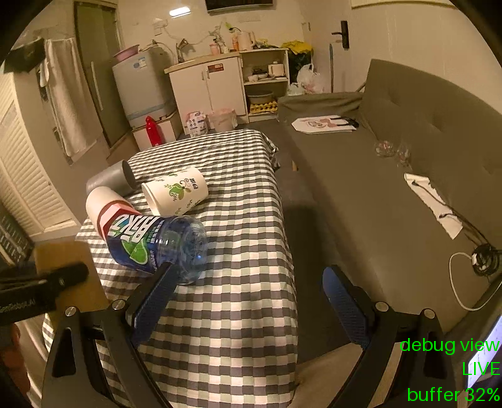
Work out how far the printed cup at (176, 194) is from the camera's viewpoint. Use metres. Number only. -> 0.23
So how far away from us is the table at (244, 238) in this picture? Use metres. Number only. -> 0.23
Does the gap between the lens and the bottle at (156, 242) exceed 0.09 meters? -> yes
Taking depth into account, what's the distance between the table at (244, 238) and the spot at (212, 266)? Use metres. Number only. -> 0.05
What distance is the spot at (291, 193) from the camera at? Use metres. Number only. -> 1.09
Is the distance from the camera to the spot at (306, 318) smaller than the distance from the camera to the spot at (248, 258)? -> no
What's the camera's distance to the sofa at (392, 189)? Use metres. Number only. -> 0.53
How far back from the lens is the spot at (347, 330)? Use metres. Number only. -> 0.07
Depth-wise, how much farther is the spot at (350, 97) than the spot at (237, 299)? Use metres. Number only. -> 0.74
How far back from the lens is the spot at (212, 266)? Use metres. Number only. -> 0.21
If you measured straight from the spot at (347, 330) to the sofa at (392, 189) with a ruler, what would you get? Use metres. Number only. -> 0.65
